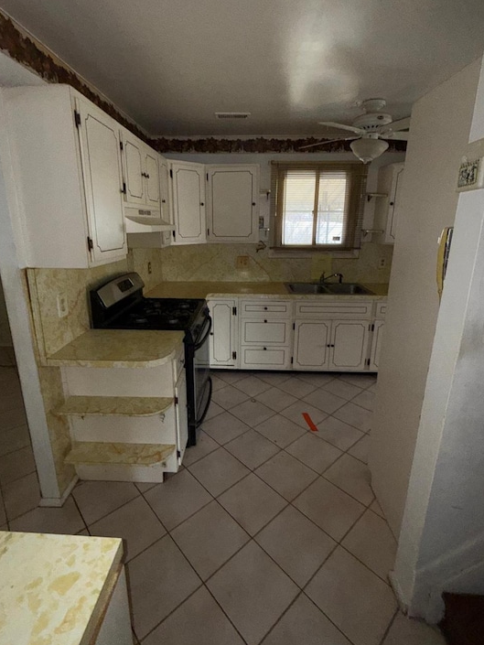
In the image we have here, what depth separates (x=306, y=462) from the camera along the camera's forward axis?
6.97ft

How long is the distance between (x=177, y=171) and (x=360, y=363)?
8.37ft

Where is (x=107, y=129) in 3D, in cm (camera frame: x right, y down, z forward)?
(-71, -102, 150)

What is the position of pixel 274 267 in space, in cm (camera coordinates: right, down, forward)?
(36, -64, 340)

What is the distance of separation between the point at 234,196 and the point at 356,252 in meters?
1.45

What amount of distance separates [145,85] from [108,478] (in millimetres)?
2490

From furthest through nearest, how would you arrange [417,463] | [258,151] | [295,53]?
[258,151]
[295,53]
[417,463]

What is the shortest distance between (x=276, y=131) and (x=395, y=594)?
3.34m

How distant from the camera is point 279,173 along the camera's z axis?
9.91 feet

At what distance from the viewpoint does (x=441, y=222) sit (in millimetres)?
1229

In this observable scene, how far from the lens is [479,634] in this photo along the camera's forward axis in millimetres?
1204

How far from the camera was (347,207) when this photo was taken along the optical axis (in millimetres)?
3124

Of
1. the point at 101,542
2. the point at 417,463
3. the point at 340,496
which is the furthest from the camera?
the point at 340,496

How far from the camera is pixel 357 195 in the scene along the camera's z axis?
3084 millimetres

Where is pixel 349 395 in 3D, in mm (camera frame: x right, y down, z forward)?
(998, 663, 2924)

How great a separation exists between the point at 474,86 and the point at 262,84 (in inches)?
49.6

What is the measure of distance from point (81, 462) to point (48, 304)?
0.92 meters

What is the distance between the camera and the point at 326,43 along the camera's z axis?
4.55 ft

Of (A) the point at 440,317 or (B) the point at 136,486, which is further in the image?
(B) the point at 136,486

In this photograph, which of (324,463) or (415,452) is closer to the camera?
(415,452)

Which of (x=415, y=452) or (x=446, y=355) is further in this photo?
(x=415, y=452)

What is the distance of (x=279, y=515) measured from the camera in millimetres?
1761

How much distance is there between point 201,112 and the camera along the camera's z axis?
2300 millimetres
